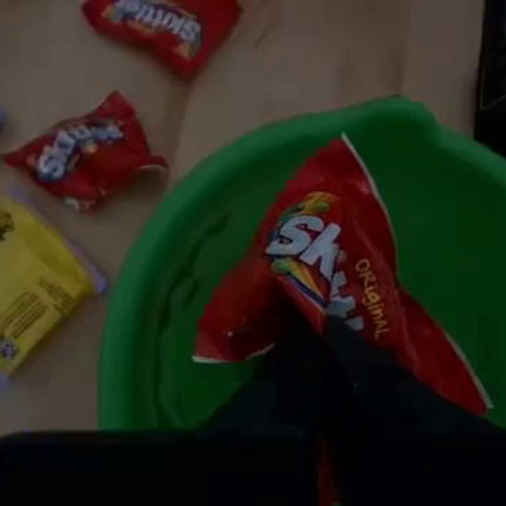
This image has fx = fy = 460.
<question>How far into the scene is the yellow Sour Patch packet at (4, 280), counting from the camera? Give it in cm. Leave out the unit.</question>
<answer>23.4</answer>
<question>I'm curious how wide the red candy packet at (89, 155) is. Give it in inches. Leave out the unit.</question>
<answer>2.5</answer>
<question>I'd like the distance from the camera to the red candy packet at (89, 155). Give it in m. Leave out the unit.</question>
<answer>0.247</answer>
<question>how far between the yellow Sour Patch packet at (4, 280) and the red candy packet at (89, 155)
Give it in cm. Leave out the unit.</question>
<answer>7.9</answer>
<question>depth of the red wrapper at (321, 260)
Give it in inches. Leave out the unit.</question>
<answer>4.1</answer>
